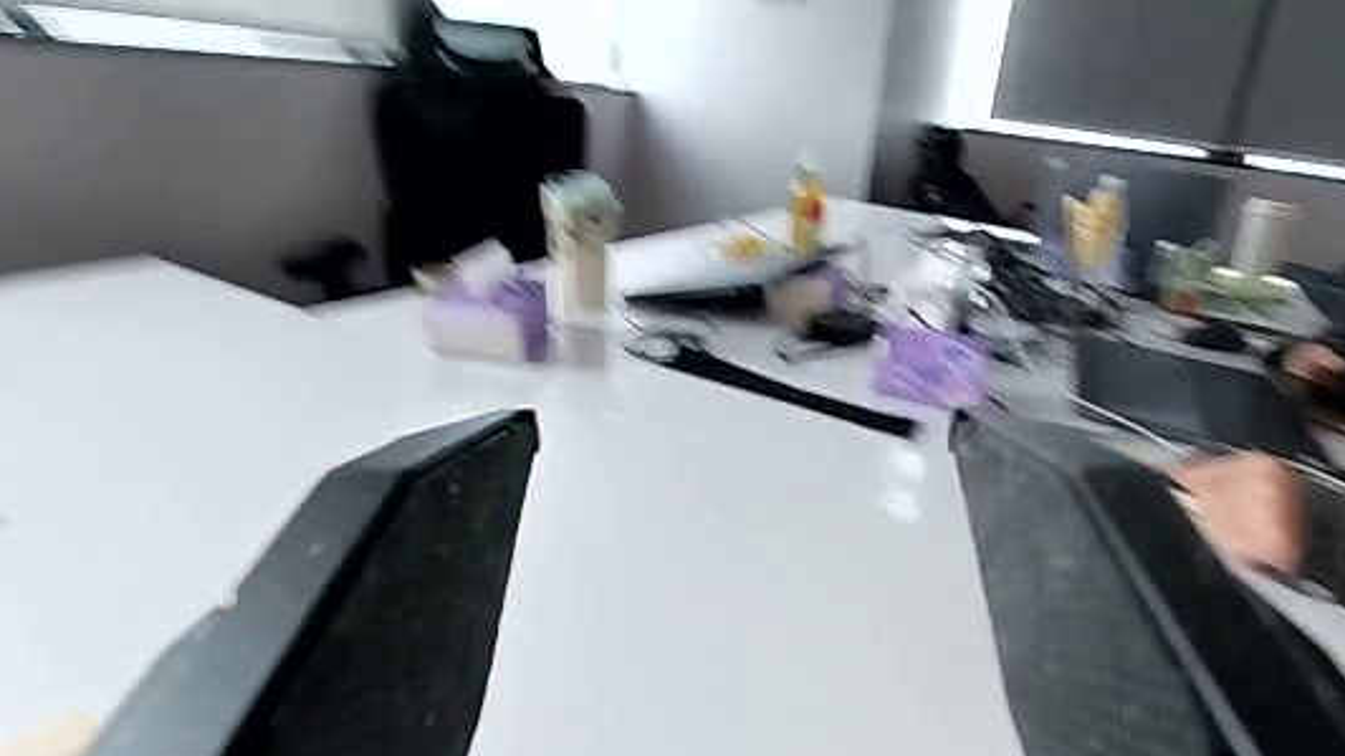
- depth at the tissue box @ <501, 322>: 29.0 inches
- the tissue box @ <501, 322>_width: 2.5 inches
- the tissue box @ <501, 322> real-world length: 4.4 inches
